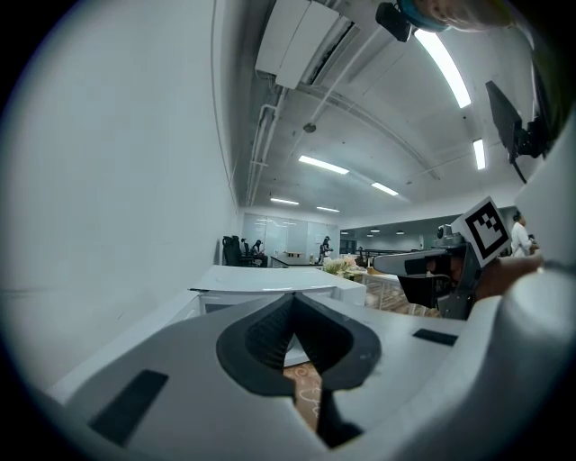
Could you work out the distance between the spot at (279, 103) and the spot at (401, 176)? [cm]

422.9 centimeters

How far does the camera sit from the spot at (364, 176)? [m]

3.960 meters

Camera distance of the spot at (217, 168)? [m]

1.416 meters

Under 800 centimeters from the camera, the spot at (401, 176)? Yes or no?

Yes

